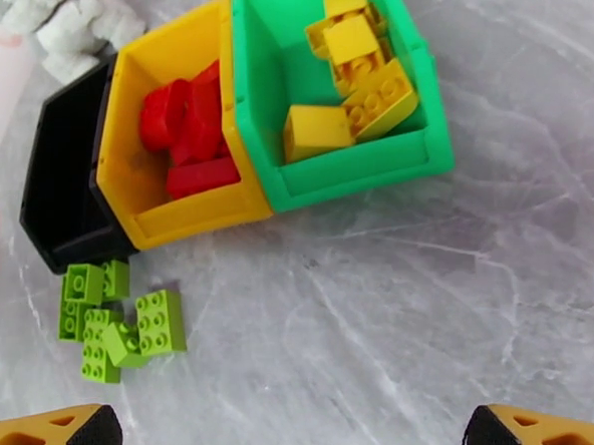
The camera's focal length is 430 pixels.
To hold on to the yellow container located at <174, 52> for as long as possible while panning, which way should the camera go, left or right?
left
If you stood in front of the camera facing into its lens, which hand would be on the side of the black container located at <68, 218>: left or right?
right
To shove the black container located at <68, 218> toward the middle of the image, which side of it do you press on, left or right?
left
